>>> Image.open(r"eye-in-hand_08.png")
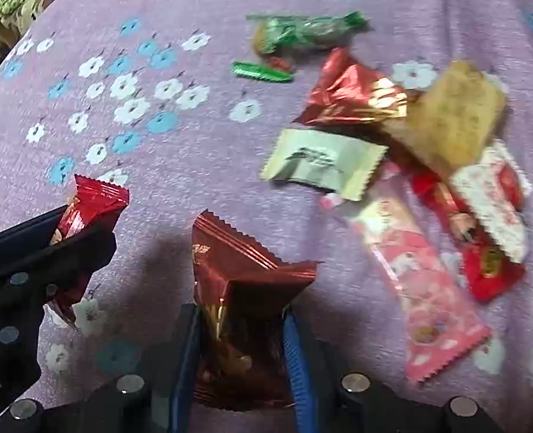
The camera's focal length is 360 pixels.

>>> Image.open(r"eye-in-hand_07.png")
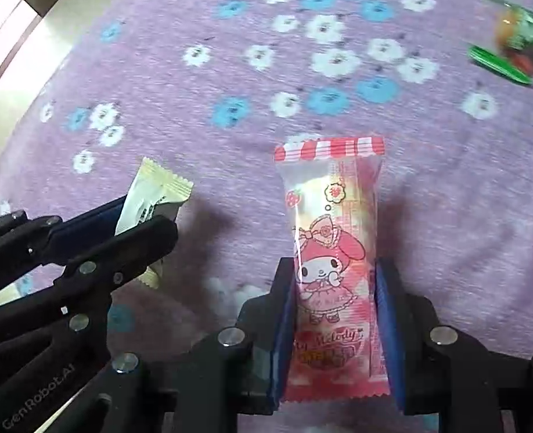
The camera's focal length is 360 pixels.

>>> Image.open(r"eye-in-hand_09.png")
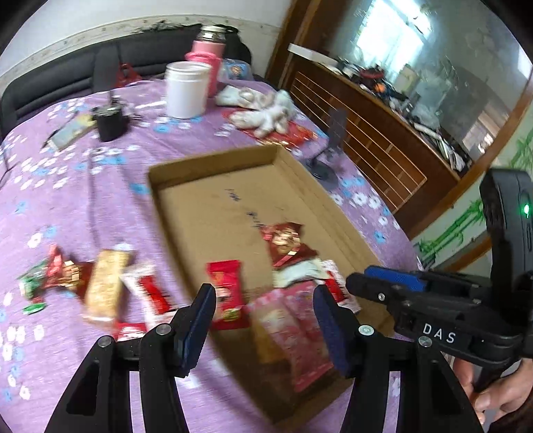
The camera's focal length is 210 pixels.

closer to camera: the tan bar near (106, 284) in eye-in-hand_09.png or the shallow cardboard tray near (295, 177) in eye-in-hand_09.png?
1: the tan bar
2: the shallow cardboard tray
1: the tan bar
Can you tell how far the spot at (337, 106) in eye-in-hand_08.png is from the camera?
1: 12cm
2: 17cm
2: 17cm
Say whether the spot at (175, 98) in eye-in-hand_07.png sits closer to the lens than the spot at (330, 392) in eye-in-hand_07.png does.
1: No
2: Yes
1: No
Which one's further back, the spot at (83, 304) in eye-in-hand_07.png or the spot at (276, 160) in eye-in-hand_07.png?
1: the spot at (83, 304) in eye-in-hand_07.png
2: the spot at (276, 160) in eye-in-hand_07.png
2: the spot at (276, 160) in eye-in-hand_07.png
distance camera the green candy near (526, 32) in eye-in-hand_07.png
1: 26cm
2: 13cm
2: 13cm
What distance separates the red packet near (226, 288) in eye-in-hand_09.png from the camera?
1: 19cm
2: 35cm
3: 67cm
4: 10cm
1: 19cm
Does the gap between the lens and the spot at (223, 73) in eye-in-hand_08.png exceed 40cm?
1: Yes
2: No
2: No
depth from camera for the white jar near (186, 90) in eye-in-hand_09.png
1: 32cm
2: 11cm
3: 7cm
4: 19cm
1: 32cm
